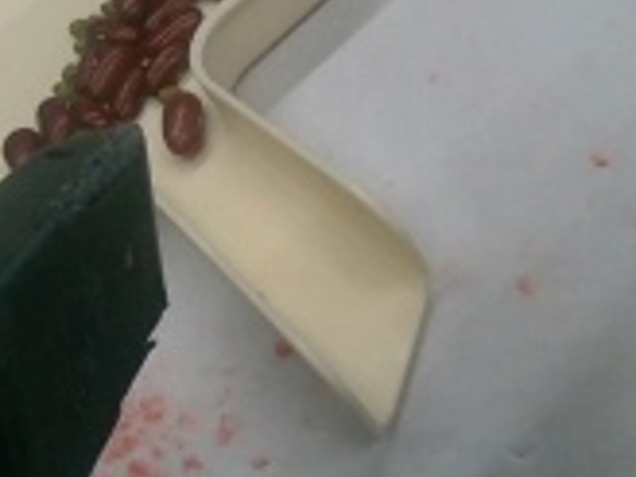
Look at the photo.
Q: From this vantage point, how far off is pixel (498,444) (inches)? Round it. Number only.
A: 5
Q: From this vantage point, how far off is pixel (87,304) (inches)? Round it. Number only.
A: 4
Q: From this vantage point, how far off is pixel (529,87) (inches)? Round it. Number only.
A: 7
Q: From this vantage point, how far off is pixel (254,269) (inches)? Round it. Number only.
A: 7
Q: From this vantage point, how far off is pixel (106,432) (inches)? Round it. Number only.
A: 4
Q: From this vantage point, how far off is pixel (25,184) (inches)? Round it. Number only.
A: 4
